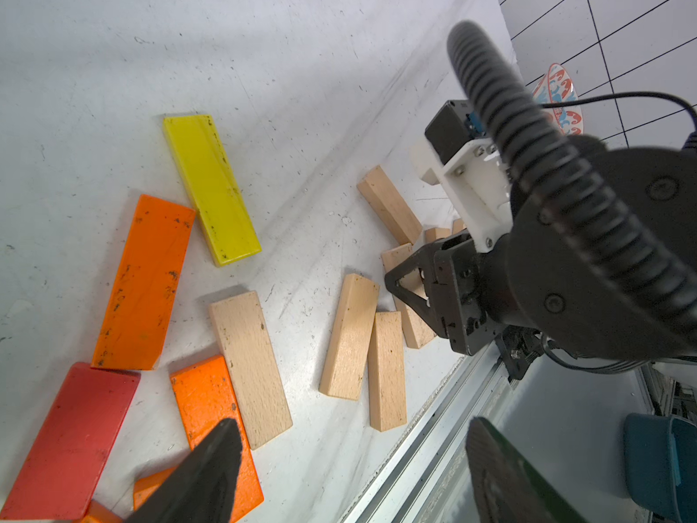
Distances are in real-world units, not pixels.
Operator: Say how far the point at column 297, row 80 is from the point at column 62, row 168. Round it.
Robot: It comes to 17 centimeters.
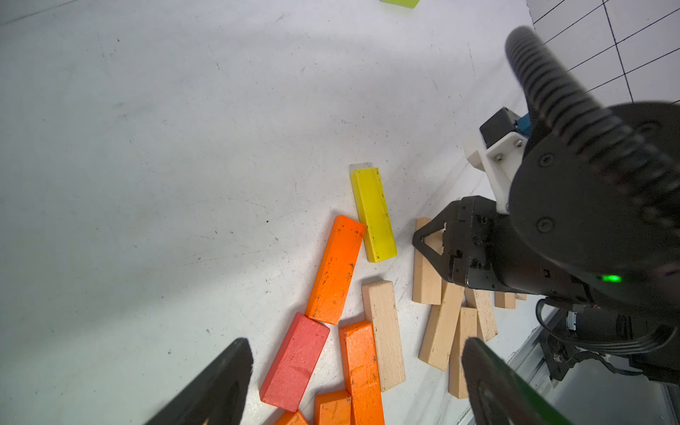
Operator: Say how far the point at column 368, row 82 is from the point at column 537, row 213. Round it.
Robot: It comes to 24 centimeters.
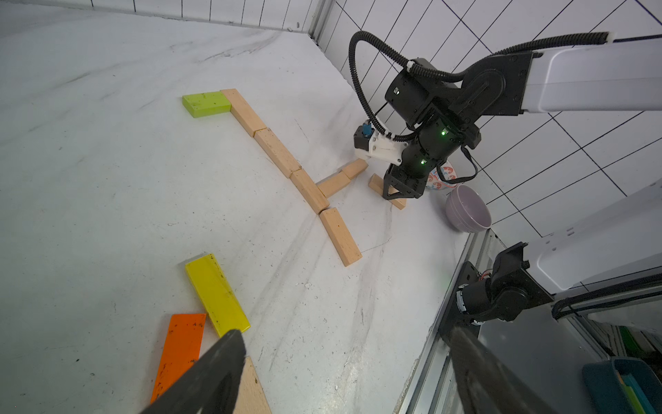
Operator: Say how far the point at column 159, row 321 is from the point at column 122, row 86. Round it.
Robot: It comes to 30 centimeters.
